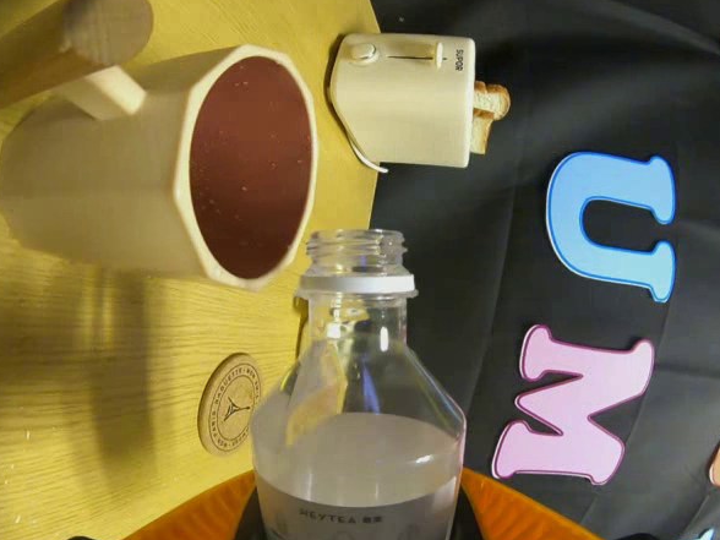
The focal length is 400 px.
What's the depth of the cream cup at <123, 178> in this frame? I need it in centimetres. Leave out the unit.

6.9

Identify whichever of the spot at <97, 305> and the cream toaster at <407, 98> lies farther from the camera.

cream toaster at <407, 98>

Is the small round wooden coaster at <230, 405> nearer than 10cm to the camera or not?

Nope

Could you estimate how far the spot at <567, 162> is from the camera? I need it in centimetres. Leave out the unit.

68.4

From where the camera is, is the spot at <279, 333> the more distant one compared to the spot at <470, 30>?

Nope

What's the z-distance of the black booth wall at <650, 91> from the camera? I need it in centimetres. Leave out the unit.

64.9

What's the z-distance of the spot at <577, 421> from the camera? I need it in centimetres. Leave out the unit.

63.9

